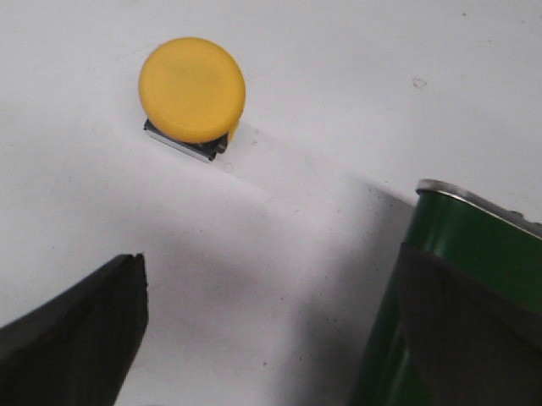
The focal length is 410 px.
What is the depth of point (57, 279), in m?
0.20
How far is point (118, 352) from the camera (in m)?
0.09
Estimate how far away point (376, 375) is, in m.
0.17
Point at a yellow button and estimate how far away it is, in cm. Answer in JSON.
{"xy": [190, 79], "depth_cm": 15.2}
